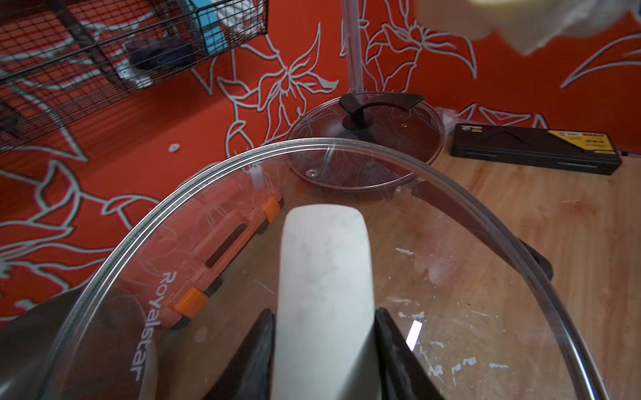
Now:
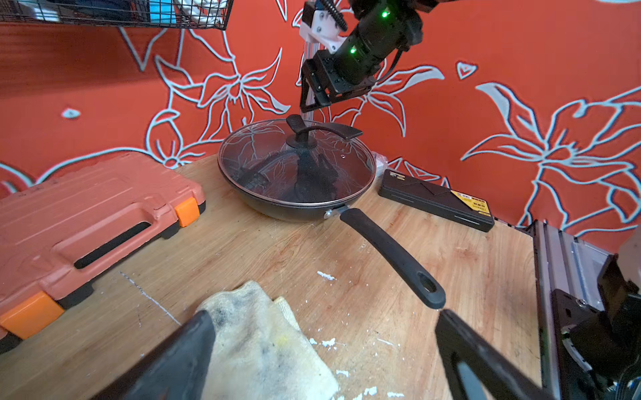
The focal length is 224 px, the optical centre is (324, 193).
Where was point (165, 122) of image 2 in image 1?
[236, 133]
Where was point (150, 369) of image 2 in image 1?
on the gripper
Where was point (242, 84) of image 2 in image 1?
[290, 75]
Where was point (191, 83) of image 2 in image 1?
[248, 91]
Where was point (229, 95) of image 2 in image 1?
[281, 90]
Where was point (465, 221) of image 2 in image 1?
[573, 166]
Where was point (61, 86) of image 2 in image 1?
[164, 129]
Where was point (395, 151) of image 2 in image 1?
[465, 98]
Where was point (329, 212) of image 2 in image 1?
[398, 189]
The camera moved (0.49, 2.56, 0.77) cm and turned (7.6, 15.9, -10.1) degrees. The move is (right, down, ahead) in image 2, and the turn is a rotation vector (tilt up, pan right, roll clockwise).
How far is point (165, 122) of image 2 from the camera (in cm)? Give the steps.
In image 1: (236, 133)
Lens distortion: small
Without the rotation = (236, 133) rotated by (-7.6, -15.9, 10.1) degrees = (170, 135)
Parallax in y = 135 - 122 = 13 px
Pixels from centre = 135 - 193 = -58 px
Depth = (focal length · move down - pixels from centre · move ahead) / parallax = (224 · 2.56 - (-58) · 0.77) / 13 = (573.44 - (-44.66)) / 13 = 618.1 / 13 = 47.5 cm
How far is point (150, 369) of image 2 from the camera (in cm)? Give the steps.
In image 1: it moves with the camera, so can't triangulate
Depth by eye ≈ 6.1 cm
